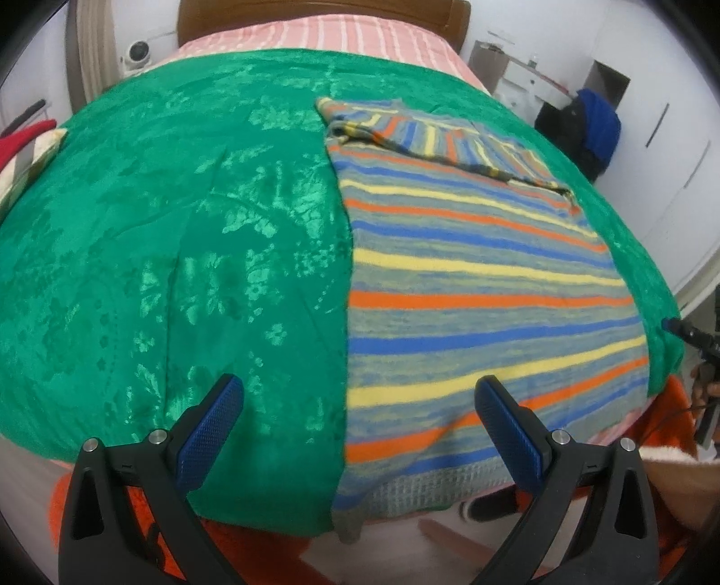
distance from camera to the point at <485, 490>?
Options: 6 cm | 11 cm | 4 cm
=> 11 cm
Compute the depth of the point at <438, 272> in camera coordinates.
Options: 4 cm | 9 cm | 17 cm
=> 17 cm
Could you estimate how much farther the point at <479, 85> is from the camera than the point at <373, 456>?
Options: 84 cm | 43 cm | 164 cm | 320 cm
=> 84 cm
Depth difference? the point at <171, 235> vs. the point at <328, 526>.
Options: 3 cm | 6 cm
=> 6 cm
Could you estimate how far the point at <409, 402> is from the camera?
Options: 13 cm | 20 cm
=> 13 cm
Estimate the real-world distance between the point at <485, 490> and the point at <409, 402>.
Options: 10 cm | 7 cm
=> 7 cm
